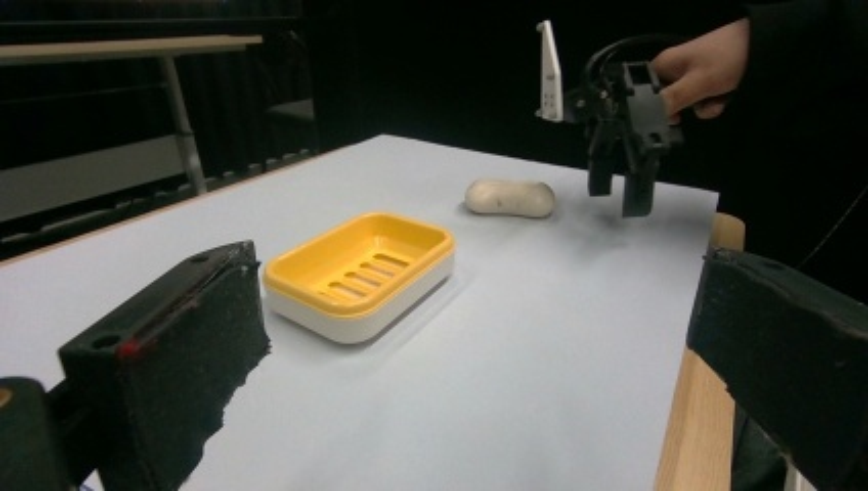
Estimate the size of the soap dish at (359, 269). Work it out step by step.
Real size ≈ 13.5 cm
Opposite edges: (286, 317), (451, 234)
Apparent size = √((451 - 286)² + (317 - 234)²) = 185 px
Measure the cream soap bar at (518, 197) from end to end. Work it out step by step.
Real size ≈ 9.3 cm
Opposite edges: (466, 195), (555, 200)
Apparent size = √((555 - 466)² + (200 - 195)²) = 89 px
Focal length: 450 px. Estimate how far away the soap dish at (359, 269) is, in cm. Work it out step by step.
Depth = focal length × real size / apparent size = 450 × 13.5 / 185 = 32.8 cm
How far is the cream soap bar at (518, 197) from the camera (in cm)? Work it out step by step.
Depth = focal length × real size / apparent size = 450 × 9.3 / 89 = 47.0 cm
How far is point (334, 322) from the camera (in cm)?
27.2
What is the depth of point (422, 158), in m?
0.655
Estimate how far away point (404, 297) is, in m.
0.301
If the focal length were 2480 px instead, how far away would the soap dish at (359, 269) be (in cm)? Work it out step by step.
Depth = focal length × real size / apparent size = 2480 × 13.5 / 185 = 181.0 cm
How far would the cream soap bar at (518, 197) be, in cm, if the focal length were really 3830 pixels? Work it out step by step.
Depth = focal length × real size / apparent size = 3830 × 9.3 / 89 = 400.2 cm
